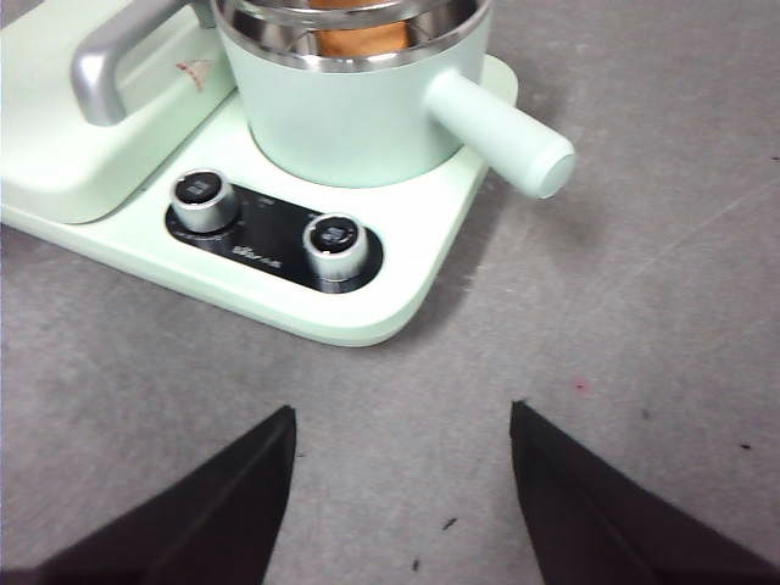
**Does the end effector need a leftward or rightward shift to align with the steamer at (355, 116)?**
left

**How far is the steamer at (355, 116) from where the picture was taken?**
291mm

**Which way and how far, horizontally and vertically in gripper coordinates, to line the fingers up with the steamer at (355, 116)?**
left by 24mm, then up by 53mm

